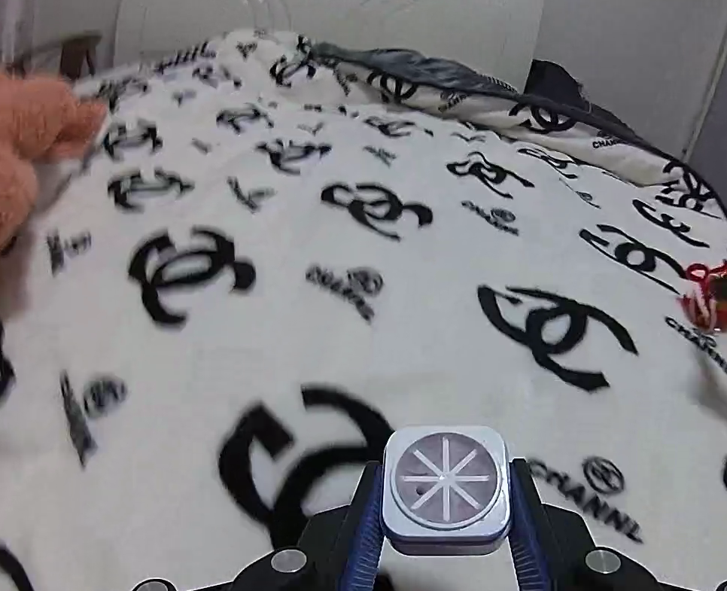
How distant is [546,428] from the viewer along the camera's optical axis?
0.711 feet

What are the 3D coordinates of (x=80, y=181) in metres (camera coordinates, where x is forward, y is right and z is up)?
(0.450, -0.330, 0.140)

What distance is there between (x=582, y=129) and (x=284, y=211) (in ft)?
1.88

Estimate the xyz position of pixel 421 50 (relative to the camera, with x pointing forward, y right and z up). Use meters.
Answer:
(1.692, 0.188, 1.006)

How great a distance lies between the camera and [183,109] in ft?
2.15

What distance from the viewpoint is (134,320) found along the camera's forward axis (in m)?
0.27

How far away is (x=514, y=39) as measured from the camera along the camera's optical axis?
5.479 feet

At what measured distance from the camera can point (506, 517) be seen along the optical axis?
89mm

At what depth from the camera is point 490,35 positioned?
5.464 ft

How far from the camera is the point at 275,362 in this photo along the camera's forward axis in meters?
0.24

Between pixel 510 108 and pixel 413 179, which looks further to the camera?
pixel 510 108

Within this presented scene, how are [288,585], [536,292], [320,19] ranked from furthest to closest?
[320,19] > [536,292] > [288,585]

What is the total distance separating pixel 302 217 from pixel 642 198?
49.1 centimetres

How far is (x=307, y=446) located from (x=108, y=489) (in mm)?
95

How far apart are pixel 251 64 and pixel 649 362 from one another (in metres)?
0.89

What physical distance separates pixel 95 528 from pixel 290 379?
0.12 metres

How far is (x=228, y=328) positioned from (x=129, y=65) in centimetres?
199.2

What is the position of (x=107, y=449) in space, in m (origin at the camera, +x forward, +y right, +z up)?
(0.185, -0.124, -0.065)

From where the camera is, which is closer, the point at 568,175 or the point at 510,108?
the point at 568,175

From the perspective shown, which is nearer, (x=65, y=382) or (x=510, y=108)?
(x=65, y=382)

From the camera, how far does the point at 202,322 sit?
0.876ft

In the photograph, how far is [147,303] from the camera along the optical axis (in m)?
0.28

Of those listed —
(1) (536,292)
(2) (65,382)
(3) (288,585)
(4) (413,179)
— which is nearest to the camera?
(3) (288,585)
